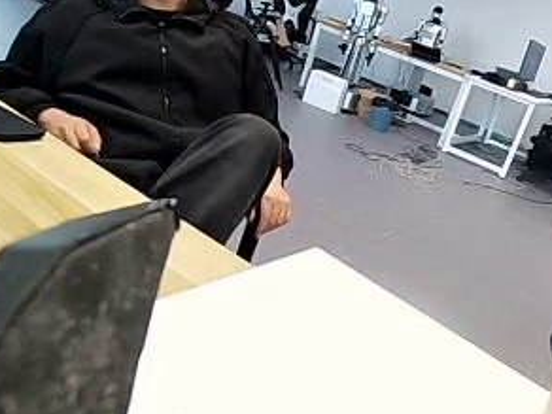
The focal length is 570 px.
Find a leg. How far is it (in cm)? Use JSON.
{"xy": [218, 176], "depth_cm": 91.8}
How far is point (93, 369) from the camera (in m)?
0.071
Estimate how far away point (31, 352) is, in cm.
6.1
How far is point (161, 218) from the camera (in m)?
0.090
